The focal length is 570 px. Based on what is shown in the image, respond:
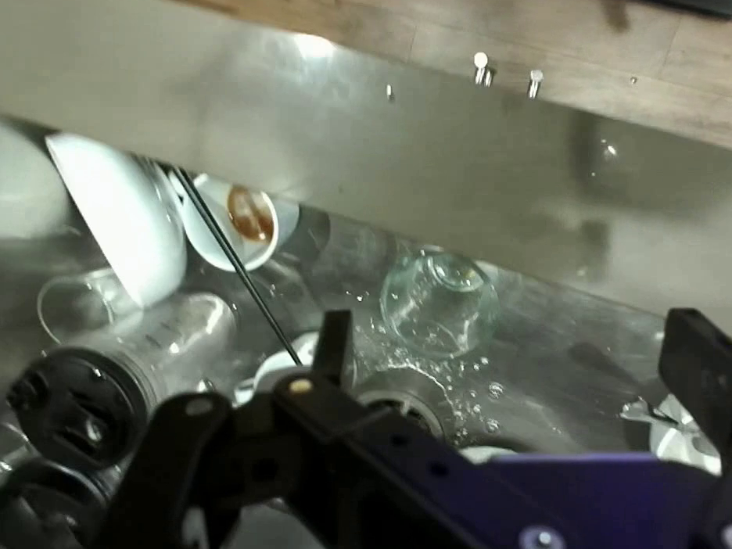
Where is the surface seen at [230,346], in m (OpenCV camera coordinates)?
(-0.143, 0.077, 0.619)

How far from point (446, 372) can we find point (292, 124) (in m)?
0.318

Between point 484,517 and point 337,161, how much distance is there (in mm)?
276

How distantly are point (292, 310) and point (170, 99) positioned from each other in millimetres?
280

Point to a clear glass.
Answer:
(439, 303)

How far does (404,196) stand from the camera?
1.067ft

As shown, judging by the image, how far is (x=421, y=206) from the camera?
324mm

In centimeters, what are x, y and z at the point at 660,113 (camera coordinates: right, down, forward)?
(59.9, -32.7, 113.3)

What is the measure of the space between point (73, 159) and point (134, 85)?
0.407 ft

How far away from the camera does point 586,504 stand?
0.083m

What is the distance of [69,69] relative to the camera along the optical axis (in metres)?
0.363

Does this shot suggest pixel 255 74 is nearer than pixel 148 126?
Yes

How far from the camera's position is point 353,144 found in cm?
32.5

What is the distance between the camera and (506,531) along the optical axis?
0.072m

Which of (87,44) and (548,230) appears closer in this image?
(548,230)

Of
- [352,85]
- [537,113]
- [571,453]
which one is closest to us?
[537,113]

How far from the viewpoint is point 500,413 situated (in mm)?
558

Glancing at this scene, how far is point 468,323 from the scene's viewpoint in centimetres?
41.2
